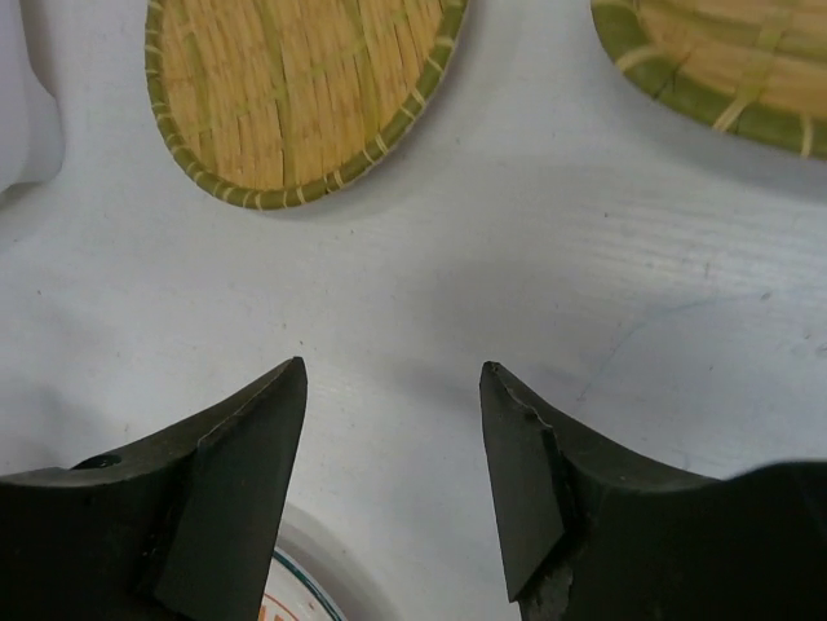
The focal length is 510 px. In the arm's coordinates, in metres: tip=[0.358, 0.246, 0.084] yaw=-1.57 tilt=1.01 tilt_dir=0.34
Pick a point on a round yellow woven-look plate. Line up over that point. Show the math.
Round yellow woven-look plate: pixel (282, 97)
Where the gripper would land: (470, 365)
Gap right in the image ≈ -0.090 m
Gap up in the image ≈ 0.124 m
Image right, in the arm's axes = (cos(yaw), sin(yaw)) = (cos(-1.57), sin(-1.57)) = (0.001, -1.000)
Image up, in the arm's axes = (-sin(yaw), cos(yaw)) = (1.000, 0.001)
Move = gap right × image right + gap up × image up = -0.090 × (0.001, -1.000) + 0.124 × (1.000, 0.001) = (0.124, 0.090) m
Goal = tip + move = (0.358, 0.246) + (0.124, 0.090) = (0.482, 0.336) m
Distance to move = √(0.124² + 0.090²) = 0.153 m
Lined up before moving (within 0.02 m)? 0.153 ≥ 0.02, so no
